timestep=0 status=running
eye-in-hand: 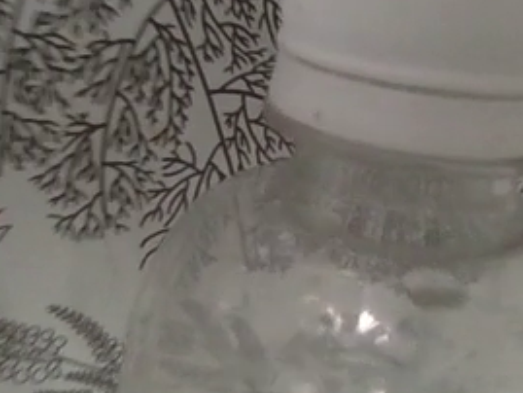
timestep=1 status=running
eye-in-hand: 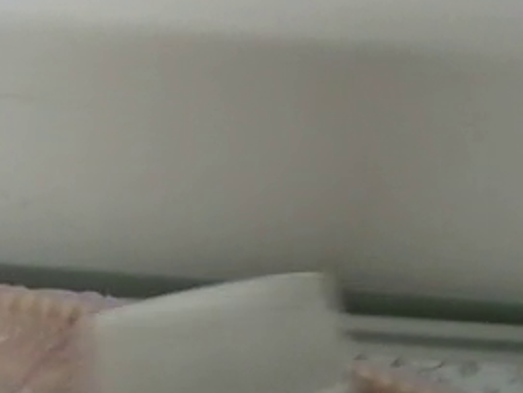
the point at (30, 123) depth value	37.5 centimetres
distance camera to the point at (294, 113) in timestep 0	7.5 centimetres
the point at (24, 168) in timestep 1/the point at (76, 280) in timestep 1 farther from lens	the point at (76, 280) in timestep 1
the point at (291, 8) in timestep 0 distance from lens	7.3 centimetres
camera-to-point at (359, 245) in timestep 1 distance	44.0 centimetres
